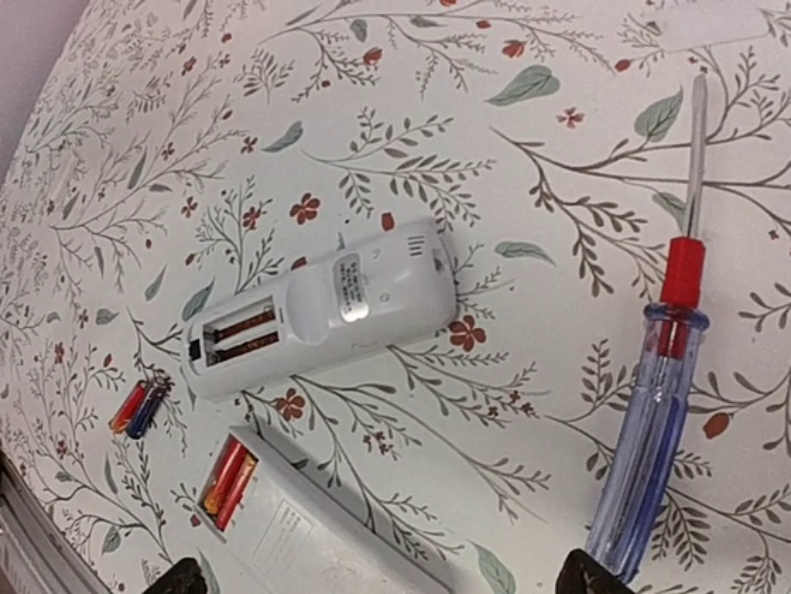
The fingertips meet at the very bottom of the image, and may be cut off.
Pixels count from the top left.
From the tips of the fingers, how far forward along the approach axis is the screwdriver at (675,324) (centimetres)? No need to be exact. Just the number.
6

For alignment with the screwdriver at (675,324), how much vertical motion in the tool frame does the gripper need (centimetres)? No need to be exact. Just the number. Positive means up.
3

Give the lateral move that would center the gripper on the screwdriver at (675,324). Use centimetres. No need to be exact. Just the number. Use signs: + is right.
10

